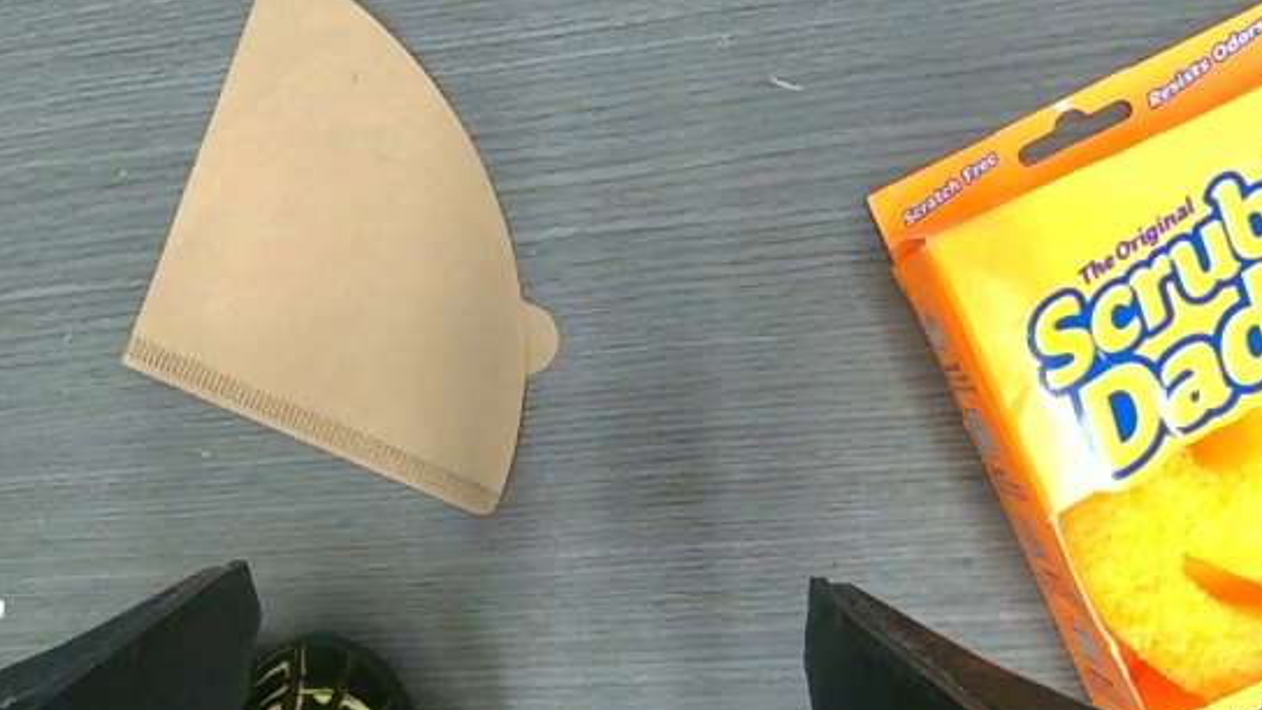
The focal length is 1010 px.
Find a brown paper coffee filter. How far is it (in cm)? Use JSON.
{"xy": [335, 319], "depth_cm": 27.5}
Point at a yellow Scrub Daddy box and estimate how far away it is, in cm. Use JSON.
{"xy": [1214, 286], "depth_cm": 20.3}
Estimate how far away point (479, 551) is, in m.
0.275
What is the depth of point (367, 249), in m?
0.272
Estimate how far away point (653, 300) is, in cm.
26.2
